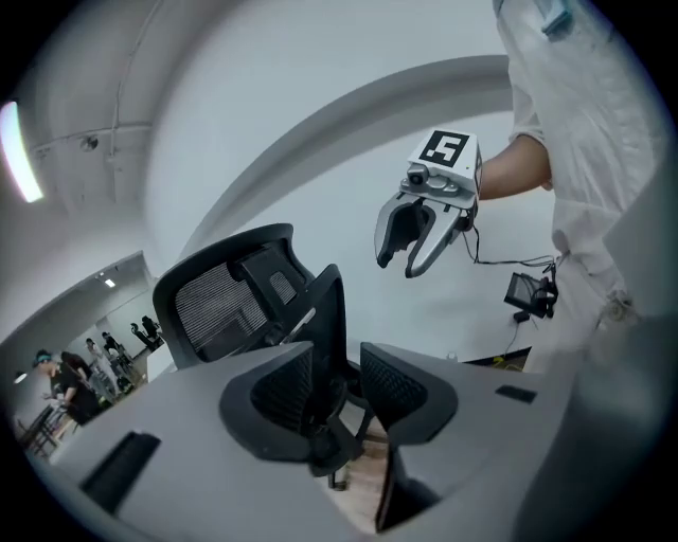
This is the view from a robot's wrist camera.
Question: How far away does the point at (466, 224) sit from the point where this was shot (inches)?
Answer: 6.8 in

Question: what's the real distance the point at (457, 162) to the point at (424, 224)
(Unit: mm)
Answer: 90 mm

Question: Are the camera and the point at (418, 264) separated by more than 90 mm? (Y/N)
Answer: Y

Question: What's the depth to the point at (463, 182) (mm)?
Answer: 145 mm

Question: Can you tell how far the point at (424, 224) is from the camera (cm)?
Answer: 20.2 cm

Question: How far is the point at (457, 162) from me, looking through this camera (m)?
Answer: 0.140 m

